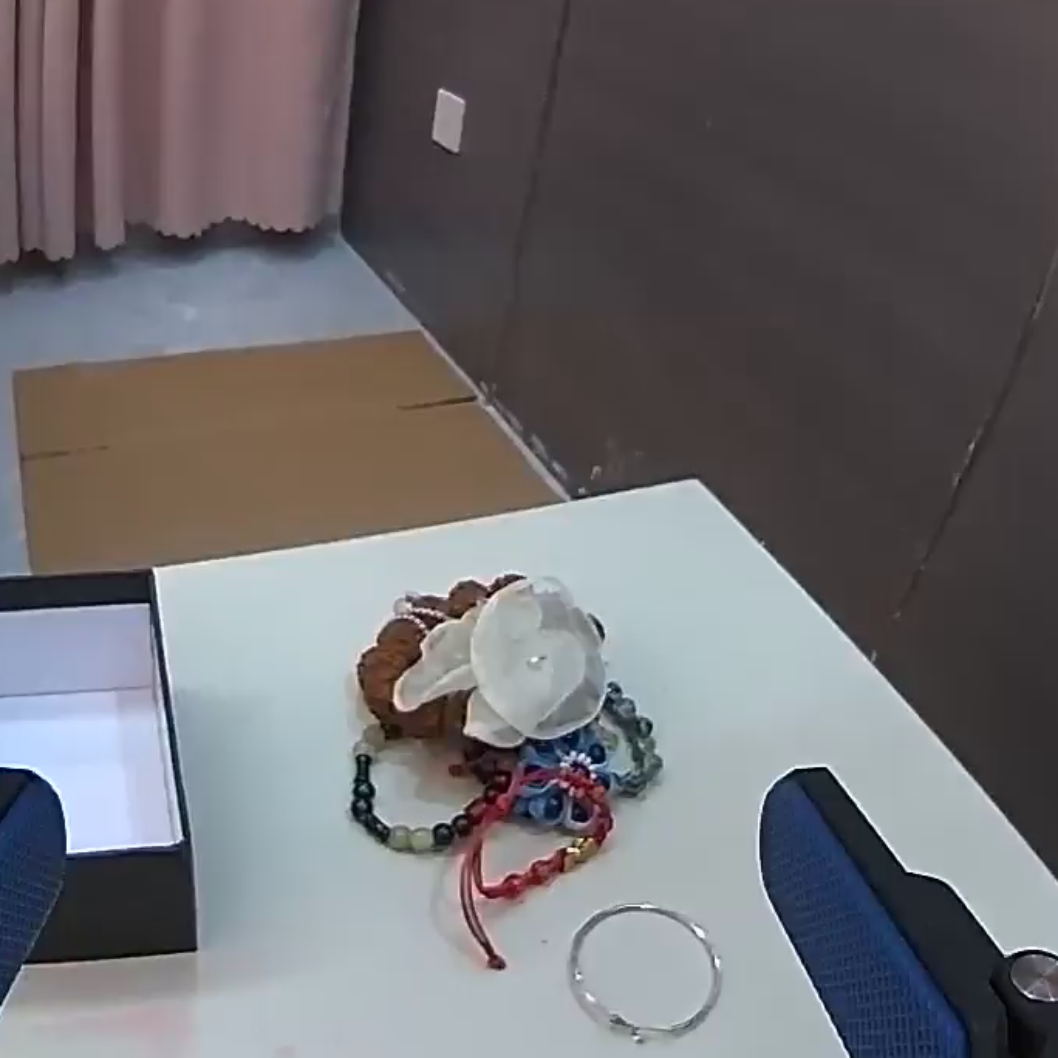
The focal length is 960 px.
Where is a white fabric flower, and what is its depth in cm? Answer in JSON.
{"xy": [523, 655], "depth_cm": 32.1}
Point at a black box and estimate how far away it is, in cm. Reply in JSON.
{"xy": [42, 676], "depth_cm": 32.8}
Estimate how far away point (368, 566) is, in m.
0.42
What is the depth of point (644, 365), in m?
1.07
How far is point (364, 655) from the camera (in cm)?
36.1
